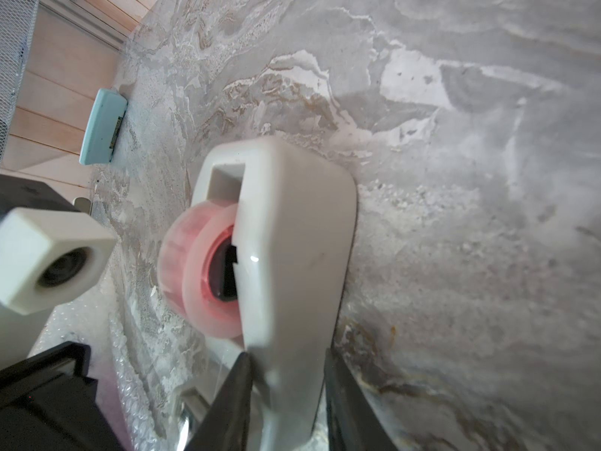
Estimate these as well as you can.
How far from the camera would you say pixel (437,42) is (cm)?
Somewhere near 10.3 cm.
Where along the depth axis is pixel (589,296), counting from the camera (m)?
It's roughly 0.068 m from the lens.
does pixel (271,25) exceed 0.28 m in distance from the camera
No
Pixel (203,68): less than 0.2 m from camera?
No
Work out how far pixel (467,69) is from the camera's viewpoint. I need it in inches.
Roughly 3.7 in.
